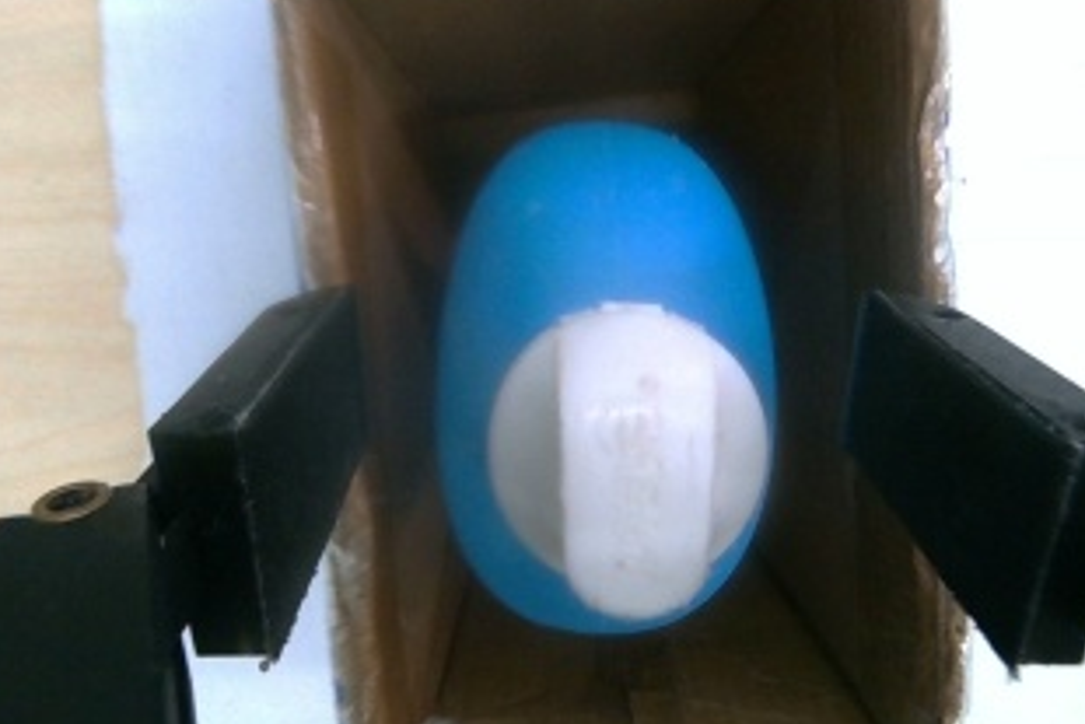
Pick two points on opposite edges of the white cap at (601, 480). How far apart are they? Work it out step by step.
Real span ≈ 3.2 cm
Edge pixels: (532, 549), (728, 354)
Span in pixels = sqrt((728 - 532)^2 + (549 - 354)^2) = 276 px
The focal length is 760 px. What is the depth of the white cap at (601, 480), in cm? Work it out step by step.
Distance = focal length * real span / span in pixels = 760 * 3.2 / 276 = 8.8 cm
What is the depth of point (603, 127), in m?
0.128
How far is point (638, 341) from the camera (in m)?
0.085
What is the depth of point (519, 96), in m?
0.237
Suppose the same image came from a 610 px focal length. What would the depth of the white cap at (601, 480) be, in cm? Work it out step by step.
Distance = focal length * real span / span in pixels = 610 * 3.2 / 276 = 7.1 cm
